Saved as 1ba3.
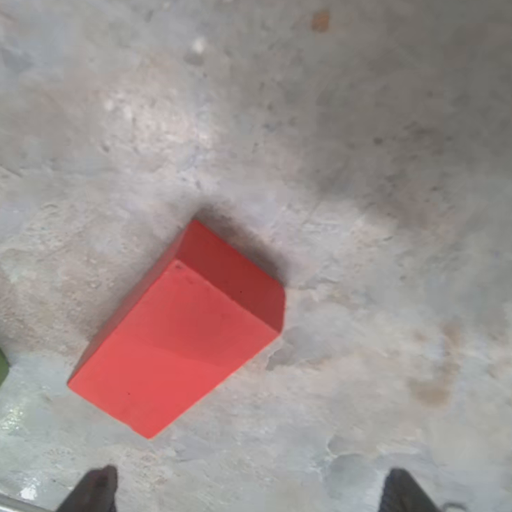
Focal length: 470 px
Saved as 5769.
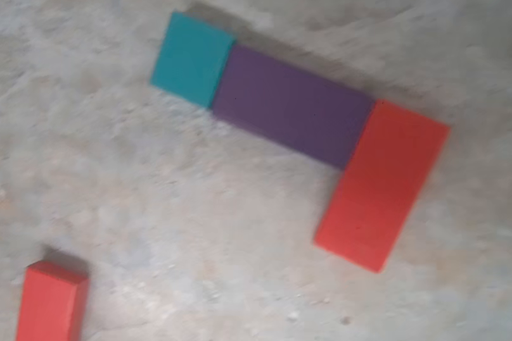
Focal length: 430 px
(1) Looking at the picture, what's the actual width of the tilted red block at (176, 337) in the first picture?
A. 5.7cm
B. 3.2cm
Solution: B
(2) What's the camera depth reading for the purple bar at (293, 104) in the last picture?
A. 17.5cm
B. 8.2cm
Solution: A
